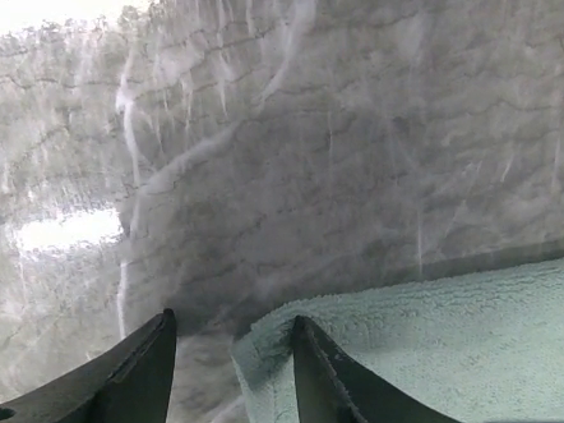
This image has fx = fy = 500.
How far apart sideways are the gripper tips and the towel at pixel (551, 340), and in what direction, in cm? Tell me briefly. That's 10.2 cm to the right.
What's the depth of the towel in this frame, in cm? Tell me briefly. Approximately 15.9 cm.
